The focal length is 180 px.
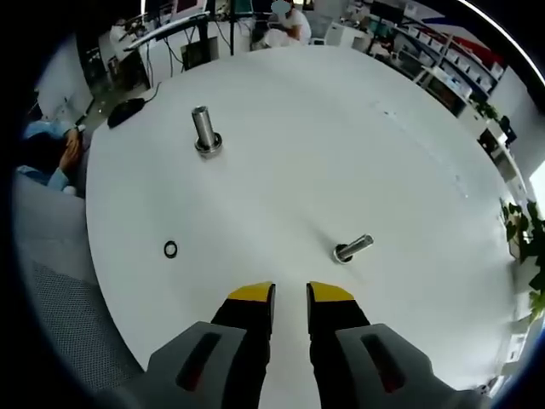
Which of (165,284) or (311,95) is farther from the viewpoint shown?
(311,95)

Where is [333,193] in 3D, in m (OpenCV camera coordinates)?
(0.056, -0.011, 0.204)

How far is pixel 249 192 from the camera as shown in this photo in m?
0.195

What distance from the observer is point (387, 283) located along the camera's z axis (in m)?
0.160

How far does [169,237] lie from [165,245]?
1.0 cm

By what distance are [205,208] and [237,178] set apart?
50 millimetres

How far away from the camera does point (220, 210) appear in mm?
183

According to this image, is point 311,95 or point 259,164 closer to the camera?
point 259,164

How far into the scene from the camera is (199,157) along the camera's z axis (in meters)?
0.214

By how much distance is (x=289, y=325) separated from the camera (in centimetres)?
13.7

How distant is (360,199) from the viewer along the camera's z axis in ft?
0.669

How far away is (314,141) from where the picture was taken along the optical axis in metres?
0.241

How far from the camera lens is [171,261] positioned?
0.152 metres

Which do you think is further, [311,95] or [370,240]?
[311,95]

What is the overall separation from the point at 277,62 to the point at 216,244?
0.492 metres

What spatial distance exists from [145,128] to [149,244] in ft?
0.761

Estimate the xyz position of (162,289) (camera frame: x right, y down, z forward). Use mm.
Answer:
(-125, 88, 137)

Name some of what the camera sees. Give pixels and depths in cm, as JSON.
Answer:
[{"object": "washer", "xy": [170, 249], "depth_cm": 15.7}, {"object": "threaded stud", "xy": [352, 248], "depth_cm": 13.5}]
